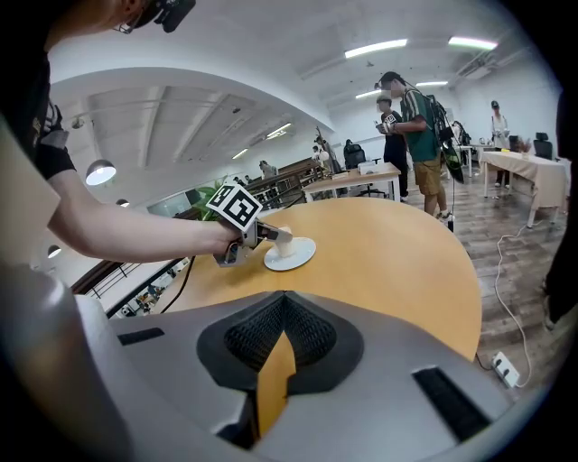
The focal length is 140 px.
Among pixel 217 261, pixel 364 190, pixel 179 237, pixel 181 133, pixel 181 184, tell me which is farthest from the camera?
pixel 181 184

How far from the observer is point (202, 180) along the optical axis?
18.906ft

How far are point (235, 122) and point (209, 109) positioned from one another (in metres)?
1.224

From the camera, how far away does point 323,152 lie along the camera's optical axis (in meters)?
1.618

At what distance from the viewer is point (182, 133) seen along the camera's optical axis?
10.972 ft

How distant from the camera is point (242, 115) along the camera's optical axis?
366.2 cm

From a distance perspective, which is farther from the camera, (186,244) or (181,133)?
(181,133)

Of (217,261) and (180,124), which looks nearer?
(217,261)

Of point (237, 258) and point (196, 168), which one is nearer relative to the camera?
point (237, 258)

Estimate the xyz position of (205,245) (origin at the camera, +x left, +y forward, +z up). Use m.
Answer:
(0.161, 0.243, -0.036)

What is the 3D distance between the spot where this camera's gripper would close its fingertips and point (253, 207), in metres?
0.189

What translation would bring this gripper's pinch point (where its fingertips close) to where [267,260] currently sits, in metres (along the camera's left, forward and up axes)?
(0.050, 0.273, -0.040)

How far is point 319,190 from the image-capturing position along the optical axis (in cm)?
141.9

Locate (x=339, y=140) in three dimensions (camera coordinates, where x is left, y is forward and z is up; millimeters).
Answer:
(-2168, 5024, 3702)

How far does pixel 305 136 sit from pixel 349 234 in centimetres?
640.3

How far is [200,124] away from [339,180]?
456.5 cm

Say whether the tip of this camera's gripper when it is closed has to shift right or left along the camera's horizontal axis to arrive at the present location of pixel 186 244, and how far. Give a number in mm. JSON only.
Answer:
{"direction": "left", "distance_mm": 180}

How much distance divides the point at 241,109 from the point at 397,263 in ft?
16.631

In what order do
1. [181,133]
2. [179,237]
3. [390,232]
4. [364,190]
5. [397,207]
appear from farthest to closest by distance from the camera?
[181,133] > [364,190] > [397,207] > [390,232] > [179,237]

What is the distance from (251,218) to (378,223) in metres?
0.374

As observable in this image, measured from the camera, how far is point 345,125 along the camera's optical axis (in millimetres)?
4602

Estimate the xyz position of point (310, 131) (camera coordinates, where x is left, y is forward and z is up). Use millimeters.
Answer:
(-954, 5107, 4123)

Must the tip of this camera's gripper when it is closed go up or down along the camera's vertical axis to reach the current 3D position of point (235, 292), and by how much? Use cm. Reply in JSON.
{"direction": "down", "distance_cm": 11.0}

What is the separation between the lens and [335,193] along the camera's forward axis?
86.53 inches

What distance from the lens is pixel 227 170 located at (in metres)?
5.915

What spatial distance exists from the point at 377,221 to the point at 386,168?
49.28 inches

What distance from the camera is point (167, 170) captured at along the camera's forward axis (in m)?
4.542
